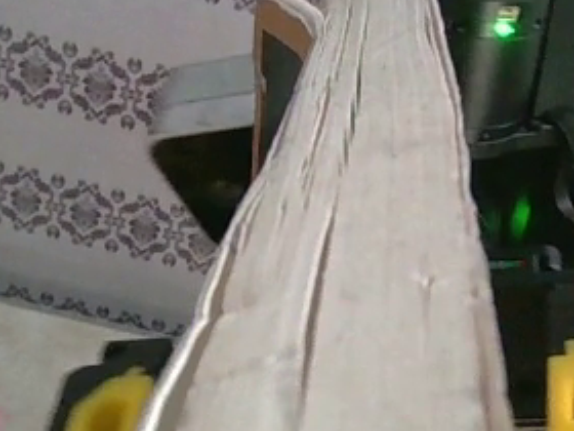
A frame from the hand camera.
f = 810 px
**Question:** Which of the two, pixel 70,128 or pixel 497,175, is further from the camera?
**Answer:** Pixel 70,128

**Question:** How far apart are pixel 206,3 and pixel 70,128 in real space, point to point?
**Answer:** About 7.1 in

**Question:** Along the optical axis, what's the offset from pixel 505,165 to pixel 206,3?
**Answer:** About 17.5 in

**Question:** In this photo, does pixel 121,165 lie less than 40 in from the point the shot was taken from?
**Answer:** Yes

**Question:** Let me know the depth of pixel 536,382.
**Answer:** About 7.7 in

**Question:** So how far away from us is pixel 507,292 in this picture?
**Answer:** About 7.5 in

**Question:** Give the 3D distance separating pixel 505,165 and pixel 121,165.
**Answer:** About 22.4 in

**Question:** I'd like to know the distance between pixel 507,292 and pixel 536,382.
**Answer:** About 1.0 in

